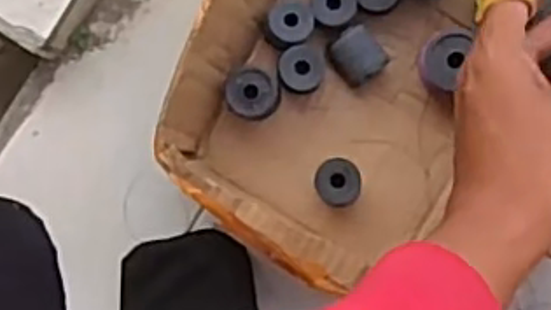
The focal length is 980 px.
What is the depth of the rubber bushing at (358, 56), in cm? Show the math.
Endpoints: (338, 35), (377, 77)
Physical span: about 4.2 cm
Apparent span = sqrt((377 - 338)^2 + (77 - 35)^2) = 57 px
Depth = focal length * physical span / apparent span = 980 * 4.2 / 57 = 72.2 cm
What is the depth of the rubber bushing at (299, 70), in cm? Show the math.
Endpoints: (301, 43), (301, 96)
Physical span: about 3.8 cm
Apparent span = 96 - 43 = 53 px
Depth = focal length * physical span / apparent span = 980 * 3.8 / 53 = 70.3 cm
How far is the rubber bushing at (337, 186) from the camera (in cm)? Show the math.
Endpoints: (337, 157), (337, 209)
Physical span: about 3.7 cm
Apparent span = 209 - 157 = 52 px
Depth = focal length * physical span / apparent span = 980 * 3.7 / 52 = 69.7 cm
